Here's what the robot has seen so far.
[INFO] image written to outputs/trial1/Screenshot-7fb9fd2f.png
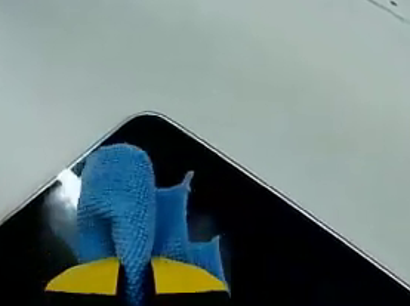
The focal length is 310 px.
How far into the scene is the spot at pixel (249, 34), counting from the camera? That's 24.5 centimetres.
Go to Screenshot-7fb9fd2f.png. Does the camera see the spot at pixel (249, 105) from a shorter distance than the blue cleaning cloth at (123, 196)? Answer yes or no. no
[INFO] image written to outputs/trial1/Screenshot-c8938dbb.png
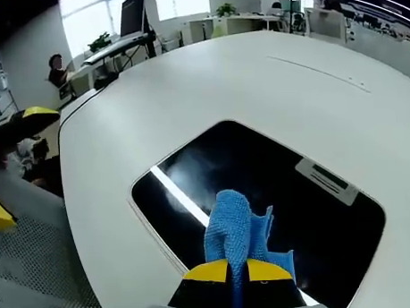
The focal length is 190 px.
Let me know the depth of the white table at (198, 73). Maybe 41.8 centimetres.
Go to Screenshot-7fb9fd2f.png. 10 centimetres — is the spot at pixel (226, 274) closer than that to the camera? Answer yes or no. no
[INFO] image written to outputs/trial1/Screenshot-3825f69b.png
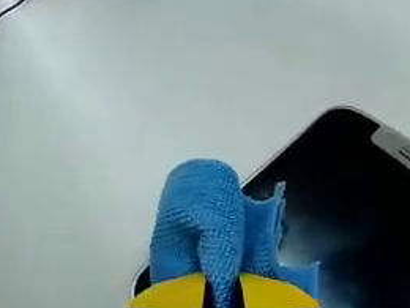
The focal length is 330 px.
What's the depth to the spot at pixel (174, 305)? Somewhere near 8.4 centimetres.
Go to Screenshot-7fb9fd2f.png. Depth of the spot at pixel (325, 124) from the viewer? Roughly 19.7 centimetres.
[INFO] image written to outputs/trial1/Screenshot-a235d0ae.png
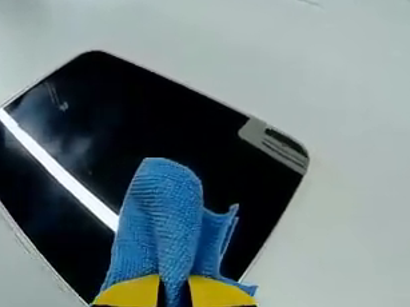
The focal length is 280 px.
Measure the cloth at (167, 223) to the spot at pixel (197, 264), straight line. 2.1 centimetres or so.
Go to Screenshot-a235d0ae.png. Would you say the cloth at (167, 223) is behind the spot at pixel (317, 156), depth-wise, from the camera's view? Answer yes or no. no
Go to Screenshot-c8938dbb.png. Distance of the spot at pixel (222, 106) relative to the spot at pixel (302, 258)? Approximately 23.2 centimetres.
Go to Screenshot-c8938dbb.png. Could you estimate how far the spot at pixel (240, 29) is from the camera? That's 330.7 centimetres.
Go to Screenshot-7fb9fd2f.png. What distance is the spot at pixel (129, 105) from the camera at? Depth: 18.9 centimetres.
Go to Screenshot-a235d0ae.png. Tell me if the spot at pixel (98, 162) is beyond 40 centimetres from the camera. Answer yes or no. no
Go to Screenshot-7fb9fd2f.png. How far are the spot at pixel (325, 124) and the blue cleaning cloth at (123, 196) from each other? Straight line: 14.1 centimetres.
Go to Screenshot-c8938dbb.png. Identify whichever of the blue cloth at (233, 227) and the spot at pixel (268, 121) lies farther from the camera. The spot at pixel (268, 121) is more distant.
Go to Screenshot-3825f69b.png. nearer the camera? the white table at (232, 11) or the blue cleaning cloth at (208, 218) The blue cleaning cloth is nearer the lens.
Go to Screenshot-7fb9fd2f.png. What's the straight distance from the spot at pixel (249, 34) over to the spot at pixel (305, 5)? Straight line: 10.0 centimetres.
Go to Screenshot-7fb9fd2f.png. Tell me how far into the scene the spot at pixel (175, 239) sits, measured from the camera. Its depth is about 11.6 centimetres.
